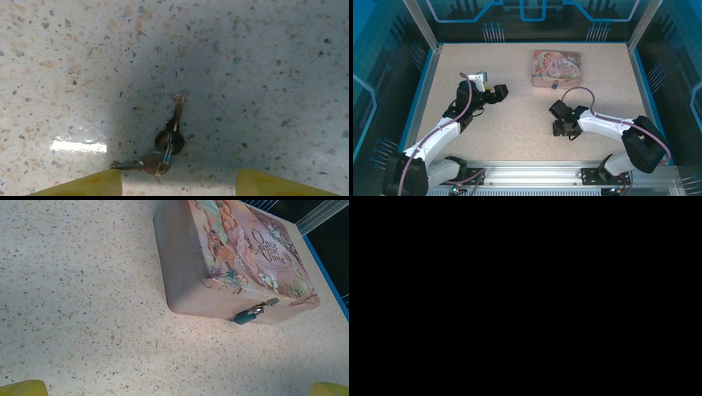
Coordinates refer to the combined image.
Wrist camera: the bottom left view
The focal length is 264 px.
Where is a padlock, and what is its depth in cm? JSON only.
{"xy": [249, 316], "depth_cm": 37.8}
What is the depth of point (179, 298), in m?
0.332
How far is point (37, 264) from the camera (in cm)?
27.6
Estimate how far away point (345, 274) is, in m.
0.753
